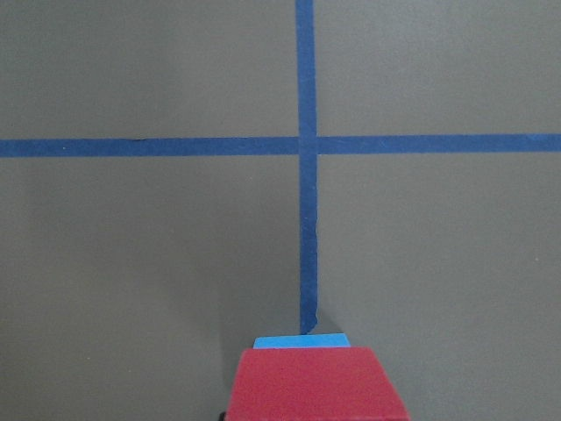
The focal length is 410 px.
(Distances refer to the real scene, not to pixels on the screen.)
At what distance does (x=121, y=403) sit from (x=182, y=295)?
7.1cm

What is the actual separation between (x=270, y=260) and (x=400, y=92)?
0.385 feet

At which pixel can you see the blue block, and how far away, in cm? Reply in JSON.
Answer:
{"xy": [301, 340], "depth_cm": 22.0}

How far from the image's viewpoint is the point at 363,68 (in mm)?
224

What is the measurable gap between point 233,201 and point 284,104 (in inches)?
2.38

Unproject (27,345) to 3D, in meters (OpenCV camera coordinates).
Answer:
(-0.142, 0.075, 0.228)

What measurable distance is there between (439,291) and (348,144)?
0.096 m

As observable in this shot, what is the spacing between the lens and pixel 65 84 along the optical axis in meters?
0.226

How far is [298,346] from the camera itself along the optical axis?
0.213 metres

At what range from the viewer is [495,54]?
0.733ft

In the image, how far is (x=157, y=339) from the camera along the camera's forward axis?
0.746 ft

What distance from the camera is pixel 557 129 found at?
0.224 meters

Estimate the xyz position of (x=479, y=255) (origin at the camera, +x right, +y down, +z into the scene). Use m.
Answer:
(0.110, 0.024, 0.225)

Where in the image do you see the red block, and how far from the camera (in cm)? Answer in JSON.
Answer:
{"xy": [316, 386], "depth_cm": 13.5}

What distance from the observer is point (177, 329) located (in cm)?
22.7

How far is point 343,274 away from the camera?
226mm
